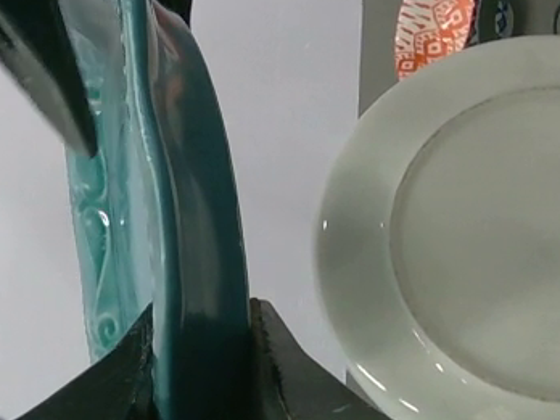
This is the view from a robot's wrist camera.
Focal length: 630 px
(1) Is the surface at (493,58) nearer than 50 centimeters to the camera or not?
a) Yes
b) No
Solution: a
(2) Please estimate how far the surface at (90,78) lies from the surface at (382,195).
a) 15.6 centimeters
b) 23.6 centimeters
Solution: a
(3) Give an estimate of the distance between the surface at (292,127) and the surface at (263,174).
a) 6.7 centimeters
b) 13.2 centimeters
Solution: a
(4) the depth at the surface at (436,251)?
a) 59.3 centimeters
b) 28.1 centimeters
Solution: b
